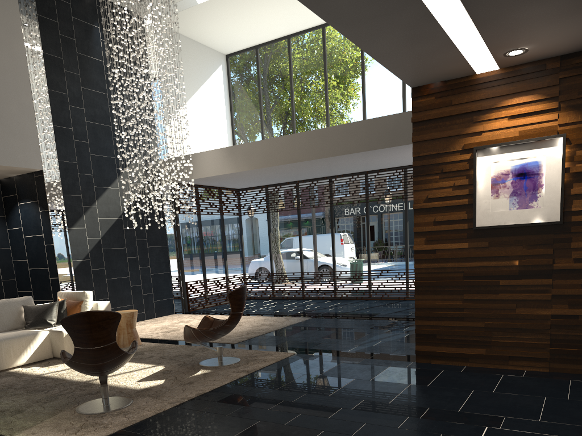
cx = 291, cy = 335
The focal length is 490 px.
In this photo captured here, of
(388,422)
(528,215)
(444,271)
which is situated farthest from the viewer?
(444,271)

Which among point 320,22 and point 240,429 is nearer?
point 240,429

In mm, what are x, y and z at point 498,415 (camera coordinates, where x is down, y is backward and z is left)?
(600, -3663, -1552)

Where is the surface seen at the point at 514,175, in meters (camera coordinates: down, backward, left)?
(-1.48, -4.51, -2.06)

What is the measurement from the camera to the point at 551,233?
4.47 meters

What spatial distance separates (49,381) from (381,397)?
371 centimetres

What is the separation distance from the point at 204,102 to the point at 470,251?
870 cm

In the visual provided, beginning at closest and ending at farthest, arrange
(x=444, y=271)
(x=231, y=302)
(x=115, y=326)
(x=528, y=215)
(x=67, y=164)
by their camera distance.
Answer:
(x=115, y=326) < (x=528, y=215) < (x=444, y=271) < (x=231, y=302) < (x=67, y=164)

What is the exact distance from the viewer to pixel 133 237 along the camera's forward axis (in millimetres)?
9665

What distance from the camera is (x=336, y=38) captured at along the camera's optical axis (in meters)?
10.4

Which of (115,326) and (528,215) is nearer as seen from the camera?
(115,326)

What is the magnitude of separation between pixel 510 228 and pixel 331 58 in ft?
25.6

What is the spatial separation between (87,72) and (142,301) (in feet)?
13.8

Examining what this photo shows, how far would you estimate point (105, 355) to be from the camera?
414 cm

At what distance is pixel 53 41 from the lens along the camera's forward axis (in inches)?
318

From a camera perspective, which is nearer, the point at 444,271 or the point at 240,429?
the point at 240,429

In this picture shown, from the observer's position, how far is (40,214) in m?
8.27

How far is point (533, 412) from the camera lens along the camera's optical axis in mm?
3687

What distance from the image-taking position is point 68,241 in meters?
8.47

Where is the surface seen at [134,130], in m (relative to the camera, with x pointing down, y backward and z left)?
(-3.71, -8.85, 2.82)

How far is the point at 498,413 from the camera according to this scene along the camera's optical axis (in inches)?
146

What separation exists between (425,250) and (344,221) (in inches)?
246

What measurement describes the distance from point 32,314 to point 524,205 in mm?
6215
